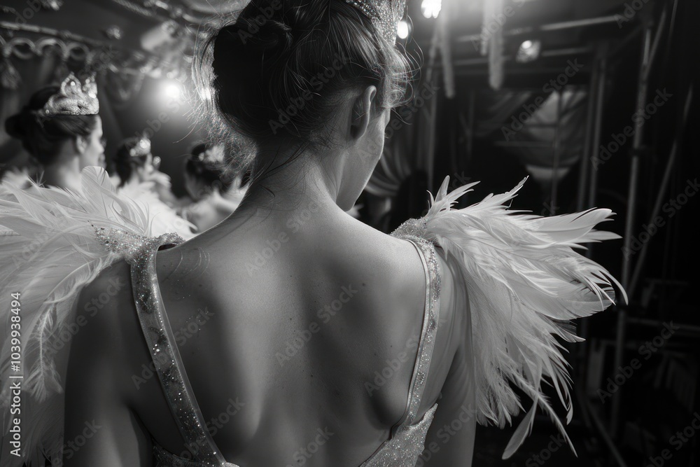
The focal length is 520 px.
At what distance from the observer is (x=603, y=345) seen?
2125 millimetres

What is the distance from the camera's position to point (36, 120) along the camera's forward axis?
2070mm

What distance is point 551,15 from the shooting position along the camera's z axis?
212 cm

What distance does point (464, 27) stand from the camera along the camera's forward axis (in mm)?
2254

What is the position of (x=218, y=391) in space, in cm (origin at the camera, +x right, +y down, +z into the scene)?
(-15, 18, 60)

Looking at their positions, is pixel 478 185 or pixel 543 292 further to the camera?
pixel 478 185

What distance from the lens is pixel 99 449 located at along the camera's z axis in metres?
0.60

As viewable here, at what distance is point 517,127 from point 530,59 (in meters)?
0.29

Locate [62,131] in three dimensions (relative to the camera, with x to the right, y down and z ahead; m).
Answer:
(-1.19, -0.42, 2.14)

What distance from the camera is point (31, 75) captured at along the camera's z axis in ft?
6.79

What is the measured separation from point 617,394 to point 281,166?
198cm

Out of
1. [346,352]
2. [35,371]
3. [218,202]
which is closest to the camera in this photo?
[346,352]

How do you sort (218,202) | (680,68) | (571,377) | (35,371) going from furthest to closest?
(218,202) > (571,377) > (680,68) > (35,371)

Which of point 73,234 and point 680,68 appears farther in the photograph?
point 680,68

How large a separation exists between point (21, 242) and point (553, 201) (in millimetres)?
1926

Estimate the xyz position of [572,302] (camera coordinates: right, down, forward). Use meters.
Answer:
(0.35, 0.11, 0.82)

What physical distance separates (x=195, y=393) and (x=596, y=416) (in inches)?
79.8

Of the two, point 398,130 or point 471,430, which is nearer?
point 471,430

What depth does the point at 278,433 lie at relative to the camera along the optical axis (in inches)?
24.7

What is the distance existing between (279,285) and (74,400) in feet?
0.88

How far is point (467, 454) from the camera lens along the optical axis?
31.9 inches

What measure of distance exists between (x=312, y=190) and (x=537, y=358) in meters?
0.49

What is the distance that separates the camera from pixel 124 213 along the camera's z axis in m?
0.84
